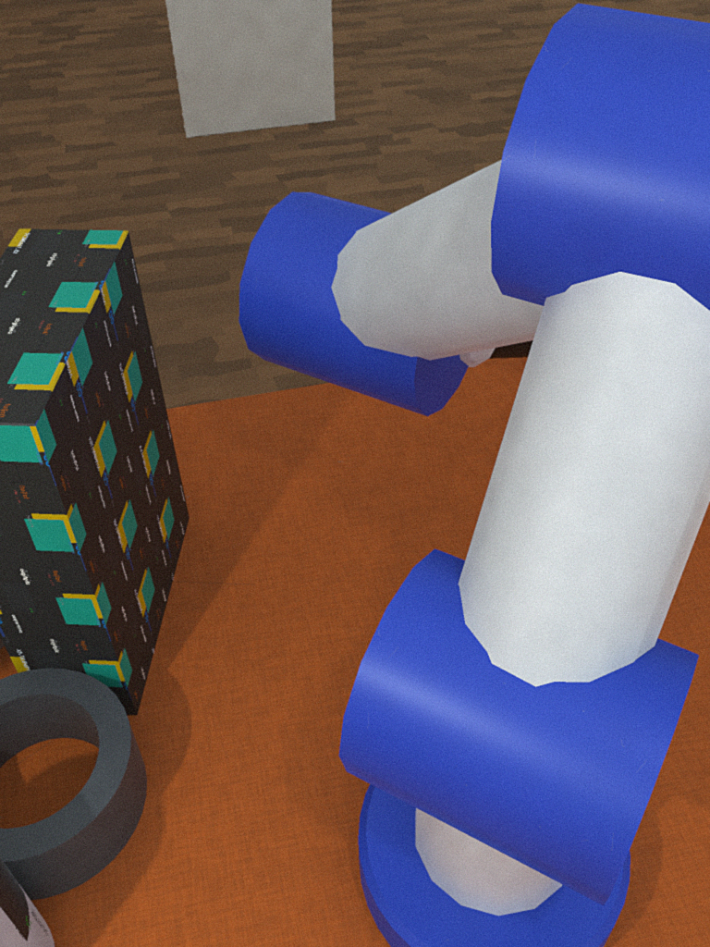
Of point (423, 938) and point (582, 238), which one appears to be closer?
point (582, 238)

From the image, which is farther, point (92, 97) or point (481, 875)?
point (92, 97)

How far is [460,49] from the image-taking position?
3.491 meters

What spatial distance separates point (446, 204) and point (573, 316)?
10.9 cm

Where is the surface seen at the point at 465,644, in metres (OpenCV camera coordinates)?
(0.042, 0.064, 0.338)

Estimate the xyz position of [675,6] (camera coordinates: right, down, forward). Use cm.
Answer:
(135.9, -198.2, 381.3)

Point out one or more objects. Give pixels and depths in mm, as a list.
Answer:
- box (83, 462): 437 mm

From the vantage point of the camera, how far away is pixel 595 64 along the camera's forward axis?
0.930 feet

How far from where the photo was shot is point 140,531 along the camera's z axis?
0.534 meters

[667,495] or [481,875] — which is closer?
[667,495]

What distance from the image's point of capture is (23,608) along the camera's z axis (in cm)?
47.1

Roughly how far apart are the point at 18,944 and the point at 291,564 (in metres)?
0.291

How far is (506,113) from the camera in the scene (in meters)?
3.059

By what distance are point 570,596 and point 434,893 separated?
0.199m

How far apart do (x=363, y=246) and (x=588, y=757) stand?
0.268 m

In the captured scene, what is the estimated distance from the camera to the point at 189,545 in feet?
2.095

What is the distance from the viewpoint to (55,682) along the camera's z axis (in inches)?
19.76

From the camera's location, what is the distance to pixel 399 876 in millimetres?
437
